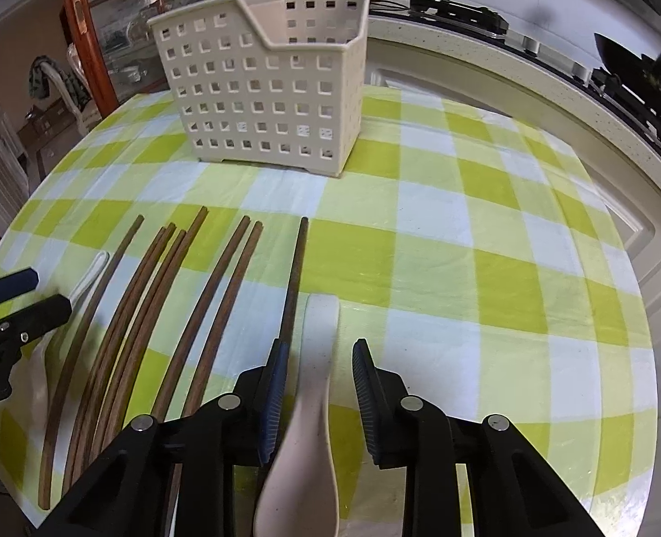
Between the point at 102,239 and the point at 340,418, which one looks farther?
the point at 102,239

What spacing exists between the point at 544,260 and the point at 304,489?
0.725ft

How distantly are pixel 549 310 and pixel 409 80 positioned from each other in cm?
45.8

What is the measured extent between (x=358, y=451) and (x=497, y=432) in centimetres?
7.6

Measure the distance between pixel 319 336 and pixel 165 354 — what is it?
0.089 meters

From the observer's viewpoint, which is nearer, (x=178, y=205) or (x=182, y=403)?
(x=182, y=403)

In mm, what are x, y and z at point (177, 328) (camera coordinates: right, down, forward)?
(-89, 35, 149)

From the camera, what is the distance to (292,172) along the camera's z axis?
0.741ft

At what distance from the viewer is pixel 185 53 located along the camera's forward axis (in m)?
0.146

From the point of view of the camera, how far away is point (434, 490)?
0.149ft

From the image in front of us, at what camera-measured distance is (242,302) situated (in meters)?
0.160

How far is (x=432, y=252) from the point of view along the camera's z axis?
18.1 centimetres

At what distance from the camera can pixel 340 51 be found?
133mm

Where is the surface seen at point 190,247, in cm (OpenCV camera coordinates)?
(-9.6, -1.6, 18.3)

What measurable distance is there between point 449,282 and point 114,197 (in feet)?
0.992

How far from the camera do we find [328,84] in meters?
0.154

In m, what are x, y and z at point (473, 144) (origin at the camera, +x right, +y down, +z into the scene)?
(0.157, -0.136, 0.266)

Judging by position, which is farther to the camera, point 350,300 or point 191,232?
point 191,232

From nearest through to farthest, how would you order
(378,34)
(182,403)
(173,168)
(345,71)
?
(182,403), (345,71), (173,168), (378,34)

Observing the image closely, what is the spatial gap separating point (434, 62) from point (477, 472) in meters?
0.519

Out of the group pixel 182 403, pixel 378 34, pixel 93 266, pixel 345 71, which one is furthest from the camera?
pixel 378 34

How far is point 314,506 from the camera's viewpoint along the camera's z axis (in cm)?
9.2

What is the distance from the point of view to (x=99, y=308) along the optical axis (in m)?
0.154
